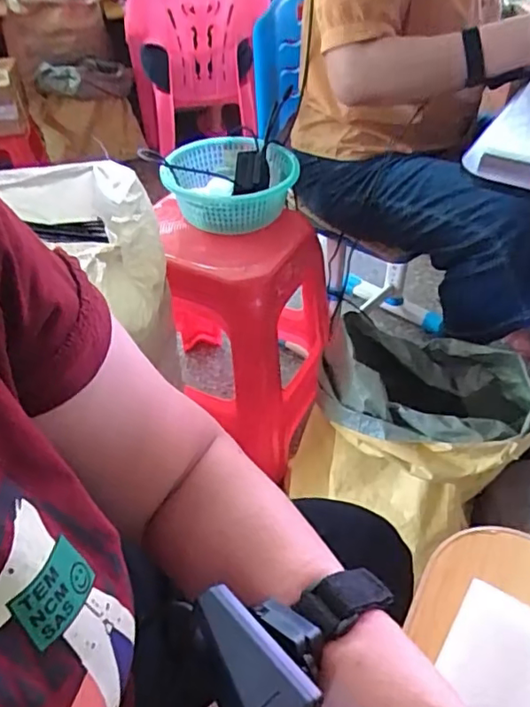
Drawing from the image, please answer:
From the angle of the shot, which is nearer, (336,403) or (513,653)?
(513,653)

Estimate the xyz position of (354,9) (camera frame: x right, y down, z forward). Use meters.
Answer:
(0.134, -0.518, 0.853)

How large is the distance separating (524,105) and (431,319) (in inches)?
27.17

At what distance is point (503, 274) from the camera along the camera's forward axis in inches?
36.61

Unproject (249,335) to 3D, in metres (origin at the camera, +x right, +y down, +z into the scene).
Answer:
(-0.028, -0.032, 1.008)

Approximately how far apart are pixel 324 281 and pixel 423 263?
62.3 cm

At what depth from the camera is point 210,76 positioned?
206.1cm

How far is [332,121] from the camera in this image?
100.7 cm

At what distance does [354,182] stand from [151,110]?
1.590m

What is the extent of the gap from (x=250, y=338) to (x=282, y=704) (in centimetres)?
80.6

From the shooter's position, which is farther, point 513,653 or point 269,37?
point 269,37

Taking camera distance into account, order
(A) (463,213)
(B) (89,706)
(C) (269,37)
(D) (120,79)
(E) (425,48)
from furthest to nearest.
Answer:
(D) (120,79), (C) (269,37), (A) (463,213), (E) (425,48), (B) (89,706)

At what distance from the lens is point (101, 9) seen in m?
2.271

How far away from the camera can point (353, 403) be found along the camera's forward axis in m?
0.873

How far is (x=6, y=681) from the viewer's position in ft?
0.611

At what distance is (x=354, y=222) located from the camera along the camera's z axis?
1.086 metres

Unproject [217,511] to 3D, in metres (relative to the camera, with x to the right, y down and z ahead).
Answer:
(-0.026, 0.087, 0.313)

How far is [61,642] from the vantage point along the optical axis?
0.662 feet

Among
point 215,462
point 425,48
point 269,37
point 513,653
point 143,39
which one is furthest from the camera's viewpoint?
point 143,39

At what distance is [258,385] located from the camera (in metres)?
1.081

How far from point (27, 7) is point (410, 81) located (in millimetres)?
2064
